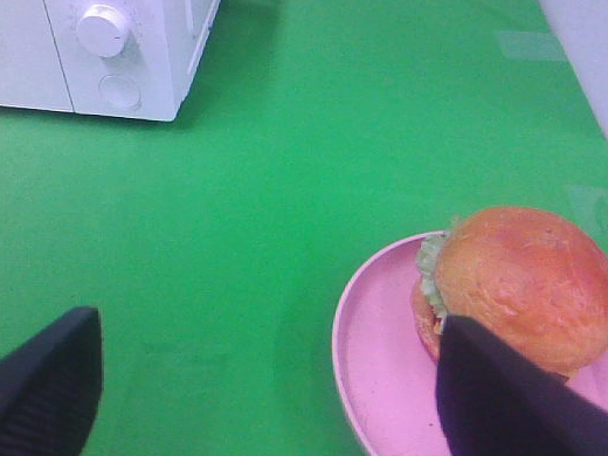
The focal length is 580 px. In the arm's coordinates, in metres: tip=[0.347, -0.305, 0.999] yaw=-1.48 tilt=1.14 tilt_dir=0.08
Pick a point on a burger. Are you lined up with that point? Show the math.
Burger: pixel (520, 280)
Going straight down, the gripper lands: below the picture
Error right in the picture: about 0.135 m
Error up in the picture: about 0.120 m
Picture right, in the arm's axes = (cos(yaw), sin(yaw)) = (cos(-1.48), sin(-1.48)) = (0.091, -0.996)
Picture up, in the arm's axes = (-sin(yaw), cos(yaw)) = (0.996, 0.091)
Move = error right * picture right + error up * picture up = 0.135 * (0.091, -0.996) + 0.120 * (0.996, 0.091) = (0.132, -0.124) m
New position = tip + move = (0.347, -0.305) + (0.132, -0.124) = (0.479, -0.429) m
Length of the move = sqrt(0.132^2 + (-0.124)^2) = 0.181 m
Lined up (within 0.02 m)? 0.181 >= 0.02, so no
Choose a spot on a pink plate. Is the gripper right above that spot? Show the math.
Pink plate: pixel (381, 372)
Going straight down, the gripper lands: below the picture
Error right in the picture: about 0.079 m
Error up in the picture: about 0.119 m
Picture right, in the arm's axes = (cos(yaw), sin(yaw)) = (cos(-1.48), sin(-1.48)) = (0.091, -0.996)
Picture up, in the arm's axes = (-sin(yaw), cos(yaw)) = (0.996, 0.091)
Move = error right * picture right + error up * picture up = 0.079 * (0.091, -0.996) + 0.119 * (0.996, 0.091) = (0.126, -0.068) m
New position = tip + move = (0.347, -0.305) + (0.126, -0.068) = (0.473, -0.373) m
Length of the move = sqrt(0.126^2 + (-0.068)^2) = 0.143 m
Lined up (within 0.02 m)? 0.143 >= 0.02, so no
